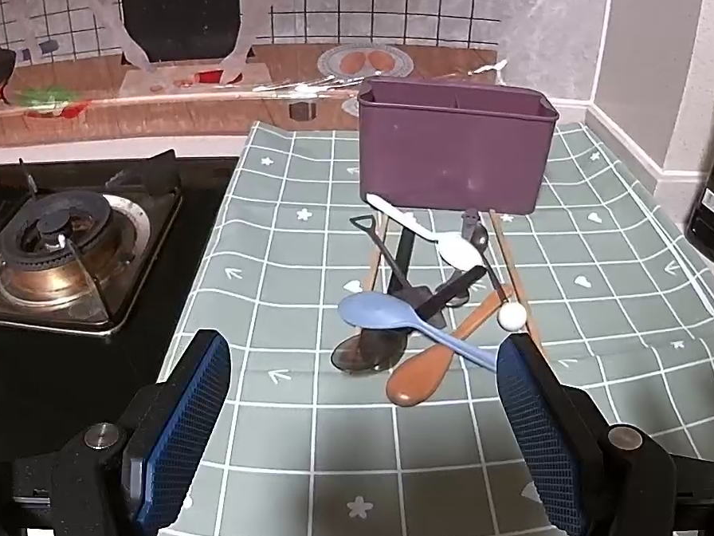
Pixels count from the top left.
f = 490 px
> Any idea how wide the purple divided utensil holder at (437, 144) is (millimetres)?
My estimate is 181 mm.
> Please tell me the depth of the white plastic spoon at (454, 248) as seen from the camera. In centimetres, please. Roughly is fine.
I'd estimate 41 cm.
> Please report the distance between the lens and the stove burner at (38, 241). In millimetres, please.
It's about 368 mm away.
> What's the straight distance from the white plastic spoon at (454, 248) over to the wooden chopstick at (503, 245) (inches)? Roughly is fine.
2 in or so.
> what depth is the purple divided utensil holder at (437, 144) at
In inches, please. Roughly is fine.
Close to 18 in.
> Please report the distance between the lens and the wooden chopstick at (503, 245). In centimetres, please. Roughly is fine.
The wooden chopstick at (503, 245) sits about 43 cm away.
